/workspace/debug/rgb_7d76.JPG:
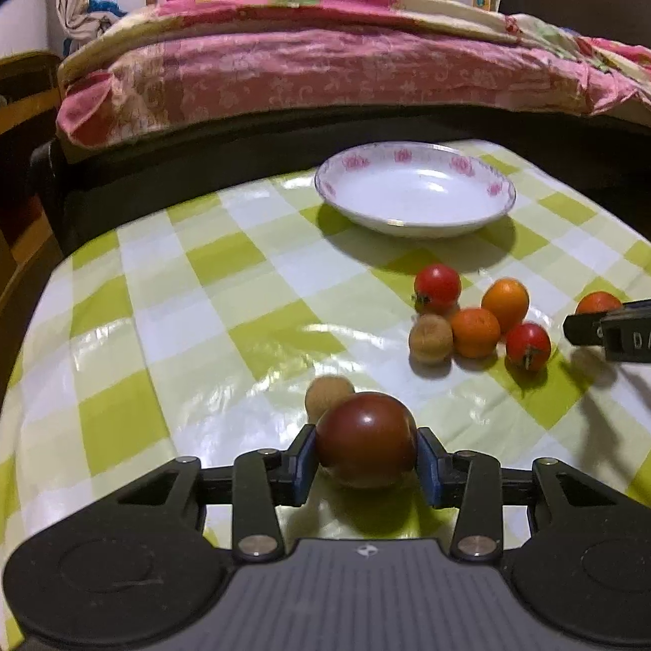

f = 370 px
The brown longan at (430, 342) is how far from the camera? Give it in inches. roughly 7.7 inches
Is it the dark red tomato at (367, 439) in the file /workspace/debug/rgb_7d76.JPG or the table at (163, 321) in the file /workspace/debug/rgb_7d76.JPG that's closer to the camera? the dark red tomato
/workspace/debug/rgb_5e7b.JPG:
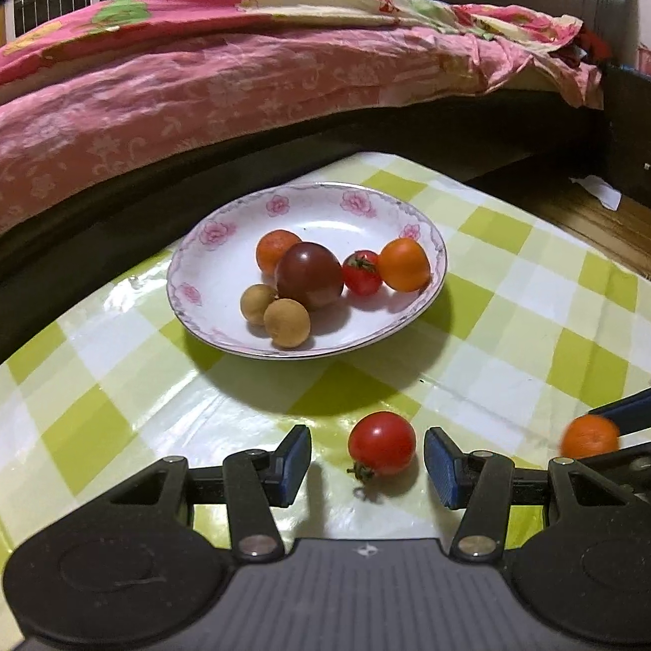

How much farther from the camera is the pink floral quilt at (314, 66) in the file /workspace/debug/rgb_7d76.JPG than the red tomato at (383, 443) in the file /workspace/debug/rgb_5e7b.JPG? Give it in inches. 6.6 inches
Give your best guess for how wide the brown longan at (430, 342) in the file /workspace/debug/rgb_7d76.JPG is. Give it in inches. roughly 1.0 inches
